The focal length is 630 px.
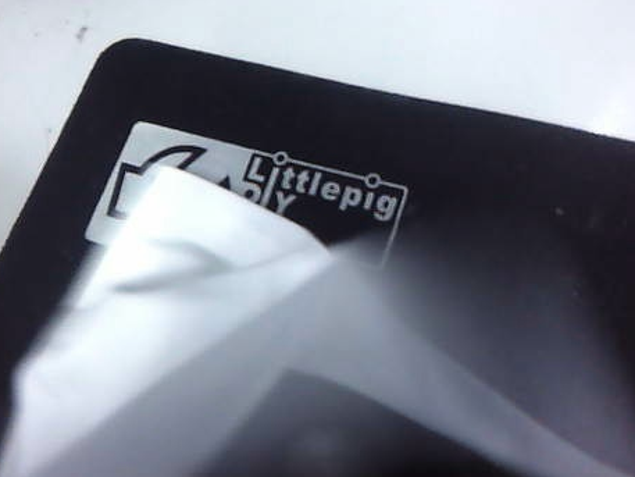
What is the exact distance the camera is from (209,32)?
17.2 centimetres

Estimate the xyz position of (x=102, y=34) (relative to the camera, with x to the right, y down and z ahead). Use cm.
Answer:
(-6.2, -5.9, 17.9)

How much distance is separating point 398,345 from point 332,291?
0.02m

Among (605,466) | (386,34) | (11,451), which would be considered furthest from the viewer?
(386,34)

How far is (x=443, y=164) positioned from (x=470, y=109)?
0.051 feet

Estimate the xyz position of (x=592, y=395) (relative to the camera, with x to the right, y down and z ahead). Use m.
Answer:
(0.052, 0.030, 0.123)

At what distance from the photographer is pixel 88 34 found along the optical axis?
0.18m

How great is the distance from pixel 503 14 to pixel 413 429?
0.10m

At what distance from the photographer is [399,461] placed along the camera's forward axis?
0.12 m

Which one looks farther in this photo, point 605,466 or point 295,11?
point 295,11

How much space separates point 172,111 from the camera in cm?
16.3

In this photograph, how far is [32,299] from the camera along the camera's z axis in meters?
0.15

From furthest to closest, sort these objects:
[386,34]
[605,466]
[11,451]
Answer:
[386,34], [11,451], [605,466]

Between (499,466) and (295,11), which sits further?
(295,11)

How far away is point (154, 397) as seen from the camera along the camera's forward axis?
0.14 m

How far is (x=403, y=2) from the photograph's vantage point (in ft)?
0.53

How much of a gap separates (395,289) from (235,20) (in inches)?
3.49

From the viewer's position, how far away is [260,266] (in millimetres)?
143

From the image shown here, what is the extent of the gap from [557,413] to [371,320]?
0.129 feet

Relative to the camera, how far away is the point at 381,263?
13.9 cm

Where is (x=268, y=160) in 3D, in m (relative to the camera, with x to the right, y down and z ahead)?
(-0.012, -0.019, 0.152)
